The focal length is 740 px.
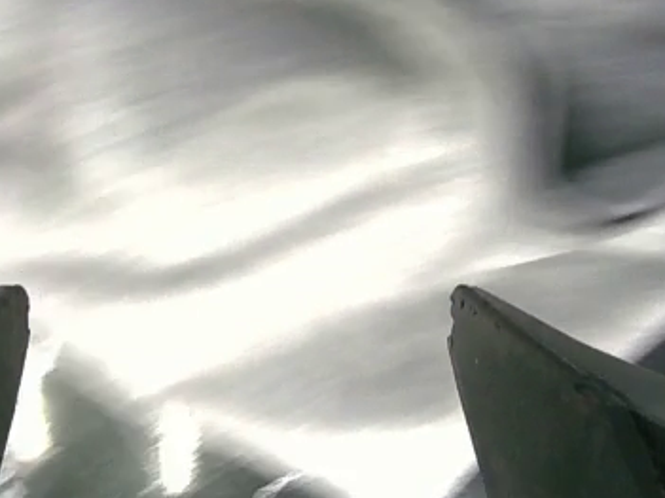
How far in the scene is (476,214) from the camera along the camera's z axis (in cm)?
21.1

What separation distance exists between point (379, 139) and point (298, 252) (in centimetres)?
4.6

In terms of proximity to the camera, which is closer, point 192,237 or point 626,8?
point 626,8

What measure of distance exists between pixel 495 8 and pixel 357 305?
99 millimetres

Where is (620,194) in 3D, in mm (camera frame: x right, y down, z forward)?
(75, -15, 205)

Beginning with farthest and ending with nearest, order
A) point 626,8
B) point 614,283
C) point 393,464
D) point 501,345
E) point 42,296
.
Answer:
point 393,464 → point 42,296 → point 614,283 → point 626,8 → point 501,345

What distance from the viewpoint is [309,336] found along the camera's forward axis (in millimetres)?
247

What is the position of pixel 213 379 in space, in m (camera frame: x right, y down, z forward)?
(-0.043, 0.047, 0.266)

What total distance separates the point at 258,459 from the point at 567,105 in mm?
176

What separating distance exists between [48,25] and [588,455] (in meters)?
0.17

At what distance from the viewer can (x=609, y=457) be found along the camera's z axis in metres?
0.09

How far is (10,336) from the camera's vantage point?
133 mm

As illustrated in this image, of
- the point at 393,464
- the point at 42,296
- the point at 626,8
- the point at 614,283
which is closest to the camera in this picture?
the point at 626,8

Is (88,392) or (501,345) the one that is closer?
(501,345)

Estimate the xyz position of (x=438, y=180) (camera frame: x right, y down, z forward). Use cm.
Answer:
(2.8, -1.9, 20.5)

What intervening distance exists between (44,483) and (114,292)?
5.10 inches

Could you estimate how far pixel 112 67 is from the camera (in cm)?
19.8

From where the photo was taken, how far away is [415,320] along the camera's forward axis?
238 millimetres

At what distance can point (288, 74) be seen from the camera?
194 millimetres

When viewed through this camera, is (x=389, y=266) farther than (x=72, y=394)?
No

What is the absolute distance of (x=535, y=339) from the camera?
11.4 cm

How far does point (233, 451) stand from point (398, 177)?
14.1 cm

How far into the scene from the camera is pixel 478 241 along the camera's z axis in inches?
8.53
